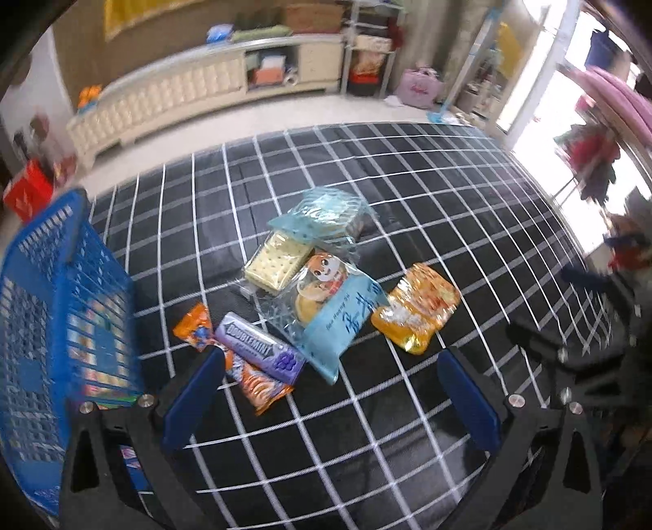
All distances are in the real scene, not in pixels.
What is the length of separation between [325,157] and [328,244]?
168 millimetres

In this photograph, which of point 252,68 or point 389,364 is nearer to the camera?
point 389,364

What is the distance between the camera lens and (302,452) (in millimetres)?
161

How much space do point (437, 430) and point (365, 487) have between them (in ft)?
0.262

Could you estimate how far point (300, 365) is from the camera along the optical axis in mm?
181

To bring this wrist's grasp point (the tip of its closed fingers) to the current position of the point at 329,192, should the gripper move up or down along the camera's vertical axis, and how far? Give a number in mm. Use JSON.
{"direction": "up", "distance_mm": 112}

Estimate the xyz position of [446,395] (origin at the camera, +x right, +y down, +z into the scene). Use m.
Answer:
(0.105, 0.110, 0.190)

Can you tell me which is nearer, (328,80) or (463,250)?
(463,250)

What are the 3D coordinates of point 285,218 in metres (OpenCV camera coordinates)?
(-0.039, -0.049, 0.215)

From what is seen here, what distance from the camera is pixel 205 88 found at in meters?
0.961

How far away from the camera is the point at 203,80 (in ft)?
2.987

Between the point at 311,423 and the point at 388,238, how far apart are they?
197 millimetres

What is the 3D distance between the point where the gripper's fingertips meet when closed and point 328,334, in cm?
4.6

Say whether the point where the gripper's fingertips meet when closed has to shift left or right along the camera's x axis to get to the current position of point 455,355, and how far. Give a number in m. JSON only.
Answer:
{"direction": "right", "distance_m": 0.053}

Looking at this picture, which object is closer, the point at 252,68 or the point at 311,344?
the point at 311,344

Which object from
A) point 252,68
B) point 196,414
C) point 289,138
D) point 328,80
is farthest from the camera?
point 328,80

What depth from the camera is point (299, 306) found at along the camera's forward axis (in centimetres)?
18.8

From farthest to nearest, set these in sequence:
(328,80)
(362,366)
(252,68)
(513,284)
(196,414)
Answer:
(328,80) > (252,68) > (513,284) > (362,366) > (196,414)

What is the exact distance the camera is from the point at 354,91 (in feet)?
4.179

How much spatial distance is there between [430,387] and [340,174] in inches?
10.48

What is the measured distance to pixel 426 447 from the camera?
6.55 inches

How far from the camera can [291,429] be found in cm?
16.9

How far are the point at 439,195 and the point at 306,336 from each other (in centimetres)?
26.0

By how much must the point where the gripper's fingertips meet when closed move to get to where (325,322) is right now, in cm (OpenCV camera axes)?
(-0.3, 0.0, 4.6)

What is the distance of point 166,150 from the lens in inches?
37.79

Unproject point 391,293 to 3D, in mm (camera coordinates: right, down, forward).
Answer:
(57, 18, 227)

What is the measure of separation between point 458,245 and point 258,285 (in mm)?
228
